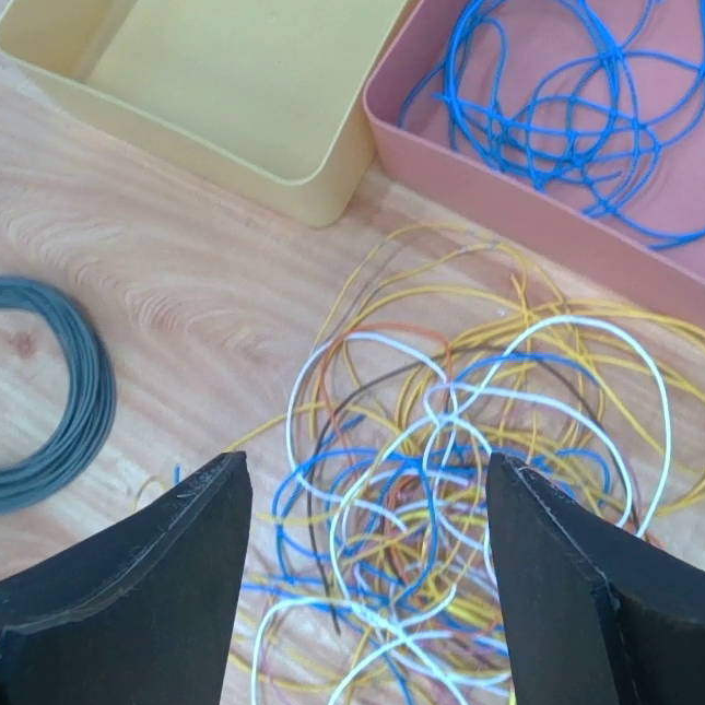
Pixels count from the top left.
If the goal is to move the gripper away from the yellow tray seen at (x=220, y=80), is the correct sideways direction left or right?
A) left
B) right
B

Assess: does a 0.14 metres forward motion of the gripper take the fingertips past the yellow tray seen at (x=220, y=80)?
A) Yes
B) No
B

